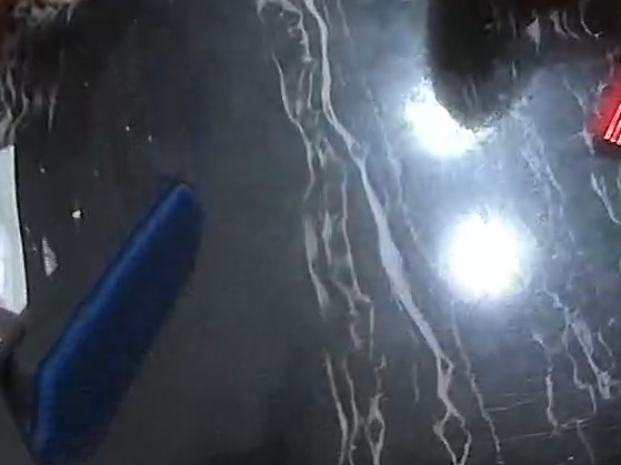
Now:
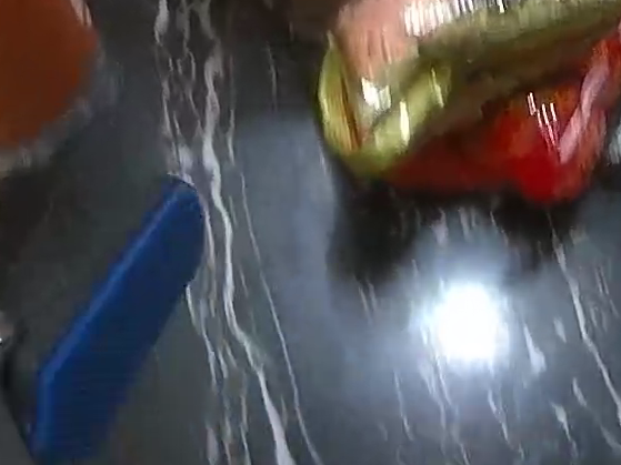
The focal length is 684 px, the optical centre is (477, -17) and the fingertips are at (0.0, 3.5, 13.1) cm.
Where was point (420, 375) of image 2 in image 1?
[523, 157]
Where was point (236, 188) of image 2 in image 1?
out of view
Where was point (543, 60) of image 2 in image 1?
out of view
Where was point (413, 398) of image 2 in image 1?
[517, 180]
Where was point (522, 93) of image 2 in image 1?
out of view
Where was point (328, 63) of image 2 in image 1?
out of view
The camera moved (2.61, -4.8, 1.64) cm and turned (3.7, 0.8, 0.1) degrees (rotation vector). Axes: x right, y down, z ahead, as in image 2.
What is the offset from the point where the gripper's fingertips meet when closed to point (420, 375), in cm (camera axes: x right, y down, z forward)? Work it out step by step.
In image 1: (523, 157)
Lens distortion: too large to triangulate
Depth ≈ 16.7 cm
Right of the camera ≈ -1.6 cm
Down from the camera ≈ 10.9 cm
Offset = (right, down, depth) - fingertips = (-1.6, 10.9, 16.7) - (0.0, 3.5, 13.1) = (-1.6, 7.4, 3.6) cm
Would closing now pinch that exact spot? no
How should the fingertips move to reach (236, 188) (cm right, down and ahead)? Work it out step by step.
In image 1: out of view, so can't triangulate
Depth ≈ 20.4 cm
Right of the camera ≈ -7.8 cm
Down from the camera ≈ 6.6 cm
Offset = (right, down, depth) - fingertips = (-7.8, 6.6, 20.4) - (0.0, 3.5, 13.1) = (-7.8, 3.1, 7.3) cm
Would closing now pinch that exact spot? no
